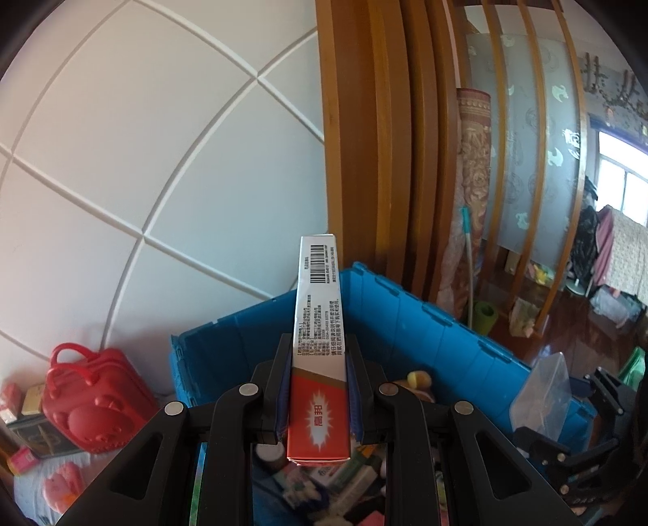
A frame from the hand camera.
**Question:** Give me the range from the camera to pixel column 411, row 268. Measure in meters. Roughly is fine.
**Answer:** The camera is 0.77 m from pixel column 411, row 268.

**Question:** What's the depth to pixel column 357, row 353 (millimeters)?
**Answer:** It's roughly 101 mm from the lens.

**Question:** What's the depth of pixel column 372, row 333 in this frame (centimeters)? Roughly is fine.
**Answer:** About 53 cm.

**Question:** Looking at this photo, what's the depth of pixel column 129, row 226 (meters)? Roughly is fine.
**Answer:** That's 0.40 m.

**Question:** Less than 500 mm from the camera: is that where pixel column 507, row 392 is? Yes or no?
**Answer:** Yes

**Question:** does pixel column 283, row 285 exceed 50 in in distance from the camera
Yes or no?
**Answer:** No

